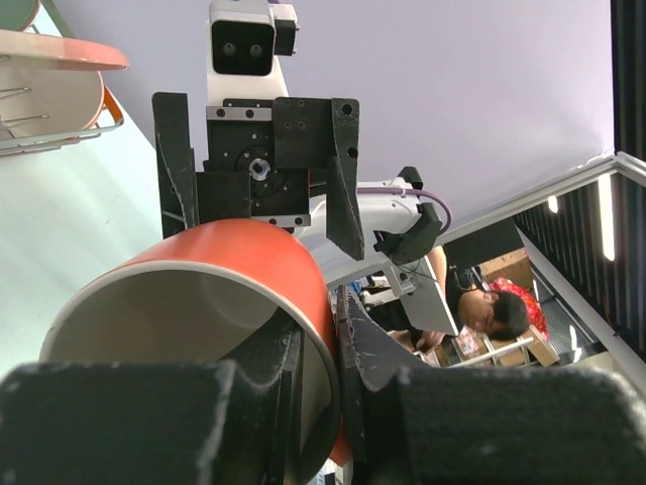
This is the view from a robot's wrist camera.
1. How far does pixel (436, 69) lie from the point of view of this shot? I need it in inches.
30.9 inches
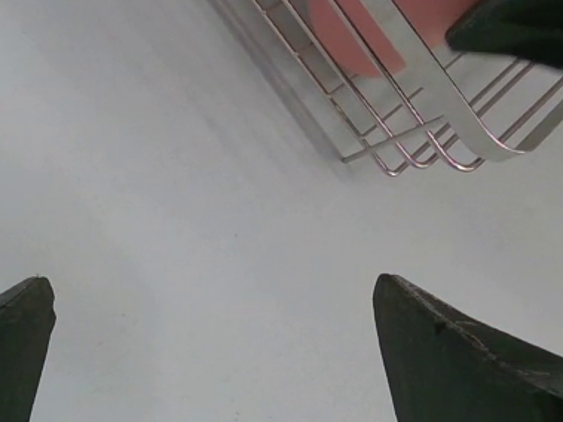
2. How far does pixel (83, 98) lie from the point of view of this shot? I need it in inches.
11.4 inches
